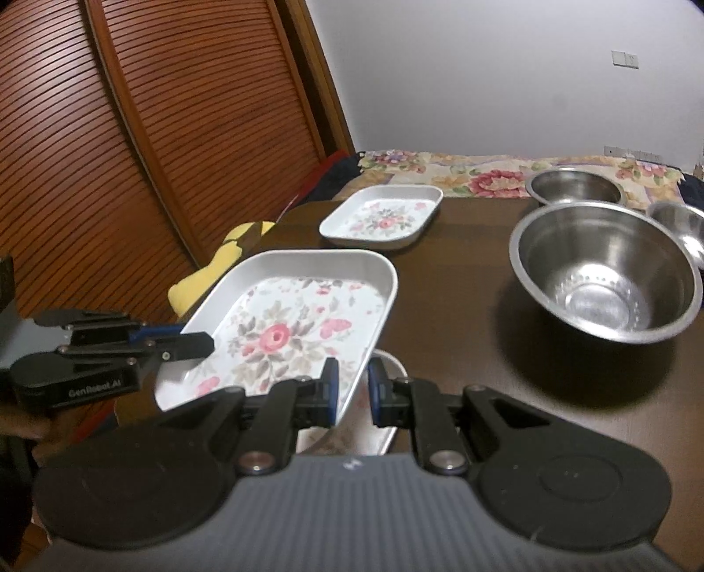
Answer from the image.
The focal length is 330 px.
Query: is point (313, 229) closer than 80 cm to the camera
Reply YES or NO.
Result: YES
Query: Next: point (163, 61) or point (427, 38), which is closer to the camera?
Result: point (163, 61)
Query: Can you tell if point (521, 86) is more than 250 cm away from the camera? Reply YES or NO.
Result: NO
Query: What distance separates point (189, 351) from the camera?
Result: 17.5 cm
